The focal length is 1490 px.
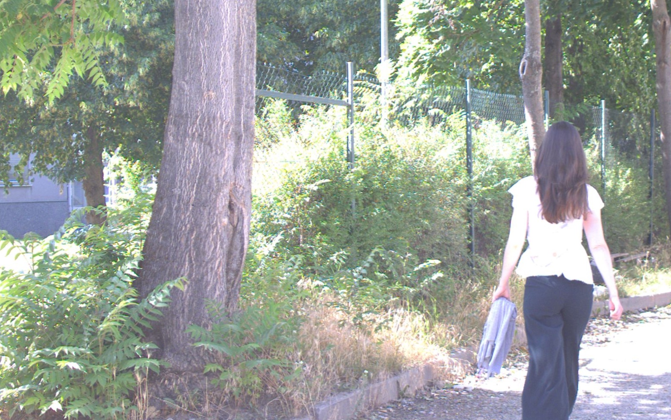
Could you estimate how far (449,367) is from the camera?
9606 millimetres

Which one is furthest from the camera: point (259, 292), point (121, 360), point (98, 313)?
point (259, 292)

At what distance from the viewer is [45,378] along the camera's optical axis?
307 inches

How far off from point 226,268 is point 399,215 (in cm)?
360

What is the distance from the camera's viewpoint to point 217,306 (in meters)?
8.05

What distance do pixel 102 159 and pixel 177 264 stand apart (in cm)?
1861

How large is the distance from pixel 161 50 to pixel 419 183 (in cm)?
1124

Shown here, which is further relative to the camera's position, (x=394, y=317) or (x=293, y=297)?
(x=394, y=317)

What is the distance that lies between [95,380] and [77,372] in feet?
0.68

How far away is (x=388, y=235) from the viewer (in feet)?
37.9

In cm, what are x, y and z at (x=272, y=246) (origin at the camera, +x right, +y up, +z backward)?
(-44, -25, -1029)

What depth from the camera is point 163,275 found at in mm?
8263

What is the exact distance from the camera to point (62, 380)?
7745mm

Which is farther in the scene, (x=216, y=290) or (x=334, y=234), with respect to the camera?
(x=334, y=234)

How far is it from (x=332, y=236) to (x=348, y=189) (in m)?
0.38

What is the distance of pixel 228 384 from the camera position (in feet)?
26.1

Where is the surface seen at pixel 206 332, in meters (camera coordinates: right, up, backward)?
(-0.70, -0.66, -8.12)

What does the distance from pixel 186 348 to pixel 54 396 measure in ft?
2.45

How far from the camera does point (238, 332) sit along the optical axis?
7.88 m

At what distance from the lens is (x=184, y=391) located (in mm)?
8066

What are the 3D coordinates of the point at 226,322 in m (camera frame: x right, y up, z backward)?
(-0.59, -0.60, -7.99)

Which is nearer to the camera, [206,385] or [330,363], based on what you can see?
[206,385]

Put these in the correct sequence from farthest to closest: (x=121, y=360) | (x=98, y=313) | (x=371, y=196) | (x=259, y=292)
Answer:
(x=371, y=196)
(x=259, y=292)
(x=98, y=313)
(x=121, y=360)
